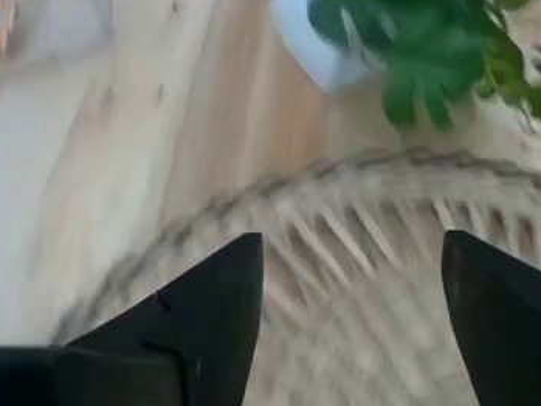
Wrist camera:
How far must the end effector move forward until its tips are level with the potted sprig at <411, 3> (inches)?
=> 4.6 inches or so.
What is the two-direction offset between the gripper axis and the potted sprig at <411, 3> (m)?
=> Shift 0.030 metres to the right and 0.049 metres up.
